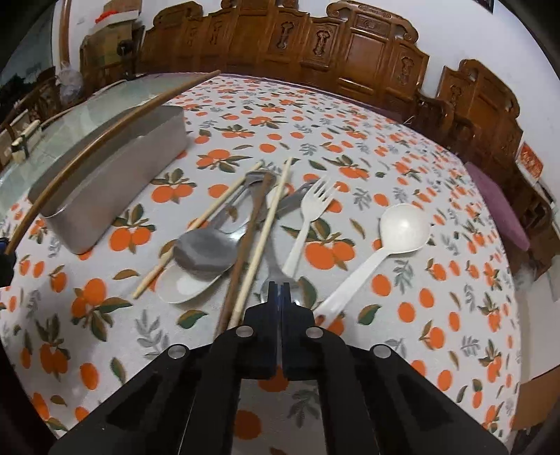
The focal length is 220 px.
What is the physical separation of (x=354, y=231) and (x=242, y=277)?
0.112 metres

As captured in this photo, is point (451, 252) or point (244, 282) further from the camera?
point (451, 252)

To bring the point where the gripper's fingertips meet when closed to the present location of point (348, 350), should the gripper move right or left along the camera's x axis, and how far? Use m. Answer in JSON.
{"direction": "right", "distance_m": 0.024}

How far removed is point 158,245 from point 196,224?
1.48 inches

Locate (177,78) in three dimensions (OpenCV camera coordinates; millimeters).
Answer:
(-349, -545, 534)

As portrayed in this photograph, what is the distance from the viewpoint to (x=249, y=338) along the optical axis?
7.4 centimetres

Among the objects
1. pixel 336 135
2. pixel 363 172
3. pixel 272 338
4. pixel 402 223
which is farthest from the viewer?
pixel 336 135

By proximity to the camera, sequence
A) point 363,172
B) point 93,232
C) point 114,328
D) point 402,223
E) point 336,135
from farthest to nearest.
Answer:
point 336,135
point 363,172
point 402,223
point 93,232
point 114,328

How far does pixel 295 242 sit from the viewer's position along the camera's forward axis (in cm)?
18.0

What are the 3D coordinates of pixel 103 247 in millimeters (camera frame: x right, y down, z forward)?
(-160, 10, 148)

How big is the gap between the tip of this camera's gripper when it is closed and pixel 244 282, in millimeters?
34

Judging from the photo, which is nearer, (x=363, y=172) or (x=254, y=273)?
(x=254, y=273)

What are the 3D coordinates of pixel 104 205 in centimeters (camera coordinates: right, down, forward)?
(-15.9, -2.8, 14.7)

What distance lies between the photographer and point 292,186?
224 millimetres

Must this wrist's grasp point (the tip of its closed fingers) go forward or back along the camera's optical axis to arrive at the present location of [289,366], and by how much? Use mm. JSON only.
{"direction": "back", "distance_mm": 65}

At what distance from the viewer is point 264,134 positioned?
293 millimetres

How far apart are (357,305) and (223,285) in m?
0.102

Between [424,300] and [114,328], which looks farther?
[424,300]

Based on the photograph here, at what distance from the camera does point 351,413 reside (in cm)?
4.0

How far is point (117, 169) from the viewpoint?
0.150 metres

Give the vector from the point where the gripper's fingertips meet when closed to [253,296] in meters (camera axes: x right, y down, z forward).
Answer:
(-0.019, 0.006, 0.019)

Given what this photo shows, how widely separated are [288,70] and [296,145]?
3.466ft

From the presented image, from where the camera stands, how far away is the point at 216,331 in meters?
0.127

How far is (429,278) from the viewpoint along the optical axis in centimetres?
17.6

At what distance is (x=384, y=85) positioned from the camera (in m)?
0.839

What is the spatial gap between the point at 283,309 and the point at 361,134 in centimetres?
37.4

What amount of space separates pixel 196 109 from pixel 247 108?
3.99 inches
